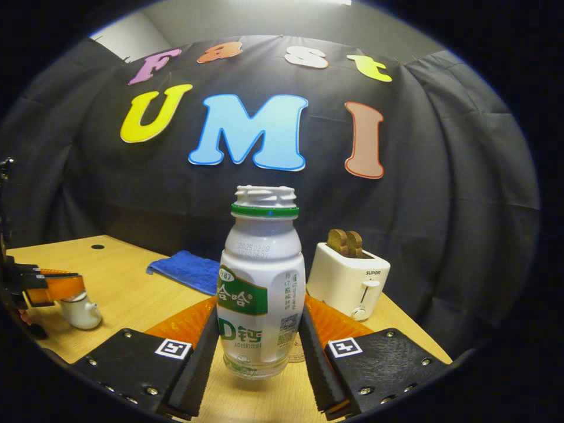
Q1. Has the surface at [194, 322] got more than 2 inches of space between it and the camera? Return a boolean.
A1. True

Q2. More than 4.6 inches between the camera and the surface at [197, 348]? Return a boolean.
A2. False

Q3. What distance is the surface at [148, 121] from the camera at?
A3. 19.6 inches

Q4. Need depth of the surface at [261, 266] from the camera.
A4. 3.6 inches

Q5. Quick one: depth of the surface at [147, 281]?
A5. 14.2 inches

